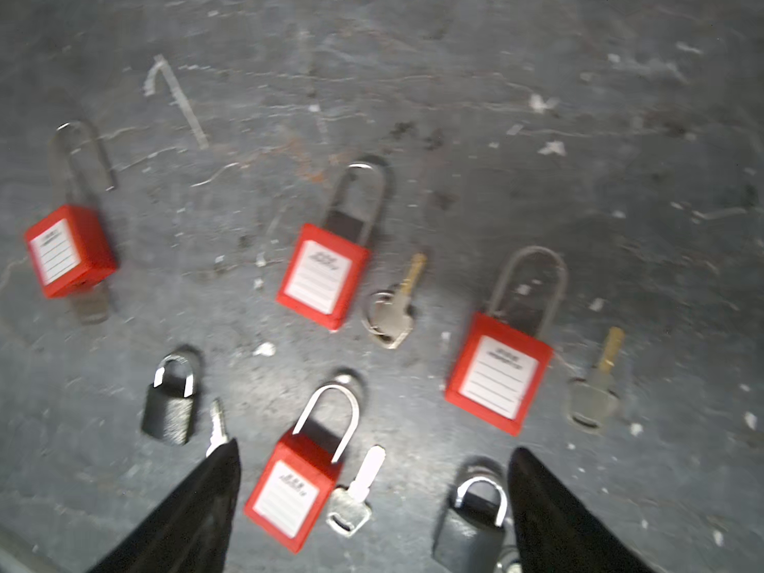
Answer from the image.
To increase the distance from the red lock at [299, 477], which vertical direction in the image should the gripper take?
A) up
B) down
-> A)
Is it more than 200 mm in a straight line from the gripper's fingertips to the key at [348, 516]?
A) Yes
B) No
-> B)
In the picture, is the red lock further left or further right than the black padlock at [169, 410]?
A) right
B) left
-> A)
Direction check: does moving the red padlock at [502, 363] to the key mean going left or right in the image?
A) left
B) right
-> A)
